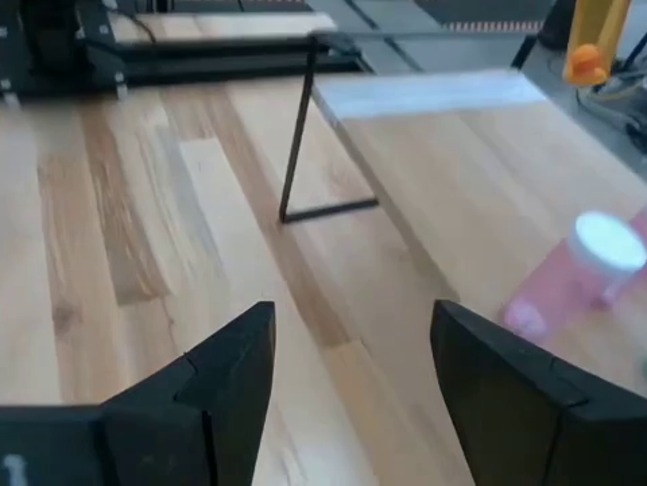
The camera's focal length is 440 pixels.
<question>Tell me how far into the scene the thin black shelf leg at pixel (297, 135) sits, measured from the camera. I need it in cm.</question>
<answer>It's about 34.4 cm away.</answer>
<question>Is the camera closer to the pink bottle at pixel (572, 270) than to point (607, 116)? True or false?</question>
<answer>True</answer>
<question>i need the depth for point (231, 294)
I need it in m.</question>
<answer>Point (231, 294) sits about 0.355 m away.</answer>
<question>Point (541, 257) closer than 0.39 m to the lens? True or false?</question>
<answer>True</answer>
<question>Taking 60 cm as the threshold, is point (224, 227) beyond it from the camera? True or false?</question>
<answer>False</answer>
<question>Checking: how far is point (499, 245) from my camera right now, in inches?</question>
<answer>About 9.4 in from the camera.</answer>
